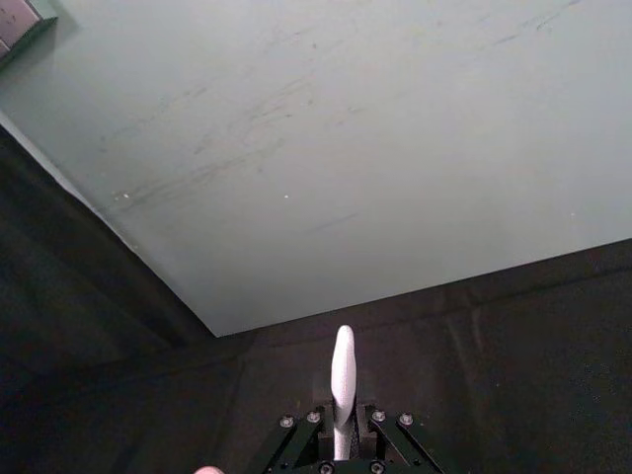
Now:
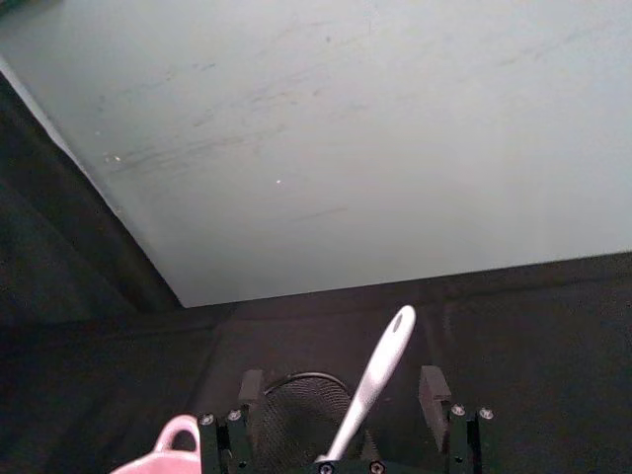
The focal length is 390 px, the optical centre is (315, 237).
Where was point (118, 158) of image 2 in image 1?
[126, 195]
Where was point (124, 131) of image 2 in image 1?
[129, 168]
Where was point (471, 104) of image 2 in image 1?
[473, 88]
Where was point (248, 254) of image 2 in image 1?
[267, 272]
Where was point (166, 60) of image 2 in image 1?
[158, 93]
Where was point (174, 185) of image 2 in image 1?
[184, 214]
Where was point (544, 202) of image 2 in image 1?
[568, 179]
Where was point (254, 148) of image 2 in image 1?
[257, 167]
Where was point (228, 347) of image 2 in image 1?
[253, 378]
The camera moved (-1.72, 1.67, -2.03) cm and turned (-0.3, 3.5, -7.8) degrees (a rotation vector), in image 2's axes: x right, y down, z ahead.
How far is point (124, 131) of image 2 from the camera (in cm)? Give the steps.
In image 1: (129, 168)
Lens distortion: small
Without the rotation = (129, 168) rotated by (0.3, -3.5, 7.8) degrees = (110, 137)
Disparity in x = 110 - 124 = -14 px
Pixels from centre = 110 - 315 = -205 px
Depth = (focal length × move right - pixels from centre × move ahead) / disparity = (390 × (-1.72) - (-205) × (-2.03)) / (-14) = (-670.8 - 416.15) / (-14) = -1086.95 / (-14) = 77.6 cm
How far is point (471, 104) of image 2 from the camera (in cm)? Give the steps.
In image 1: (473, 88)
Lens distortion: small
Without the rotation = (473, 88) rotated by (0.3, -3.5, 7.8) degrees = (465, 110)
Disparity in x = 465 - 471 = -6 px, too small to triangulate
Depth by eye ≈ 62.2 cm
